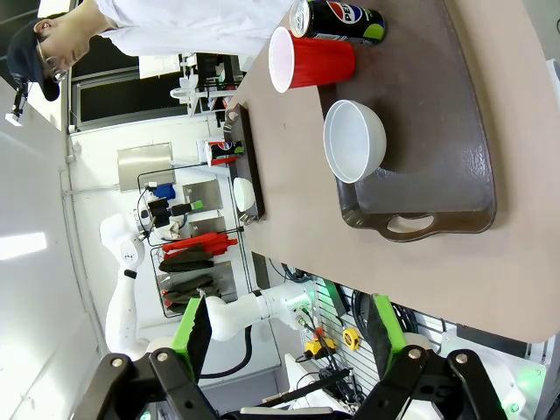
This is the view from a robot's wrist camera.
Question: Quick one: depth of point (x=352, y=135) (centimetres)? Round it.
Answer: Estimated at 45 centimetres.

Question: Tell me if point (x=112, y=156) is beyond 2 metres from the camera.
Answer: Yes

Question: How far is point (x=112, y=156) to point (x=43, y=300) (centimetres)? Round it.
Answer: Estimated: 229 centimetres.

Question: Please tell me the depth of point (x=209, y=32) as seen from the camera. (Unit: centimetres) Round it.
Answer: It's roughly 68 centimetres from the lens.

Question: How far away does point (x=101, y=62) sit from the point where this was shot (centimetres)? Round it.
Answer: Roughly 397 centimetres from the viewpoint.

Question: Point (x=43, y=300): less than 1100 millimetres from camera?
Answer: No

